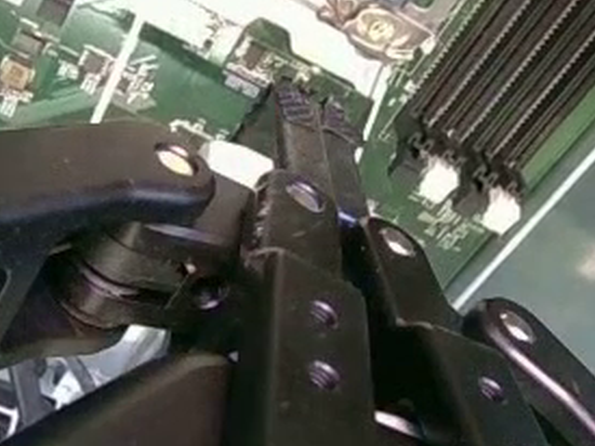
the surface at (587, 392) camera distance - 11.5 cm
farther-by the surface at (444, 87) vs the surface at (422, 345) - 11.9 cm
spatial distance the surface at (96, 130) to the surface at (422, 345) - 4.8 cm
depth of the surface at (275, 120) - 15.4 cm
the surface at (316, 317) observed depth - 9.4 cm
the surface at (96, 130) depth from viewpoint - 10.8 cm
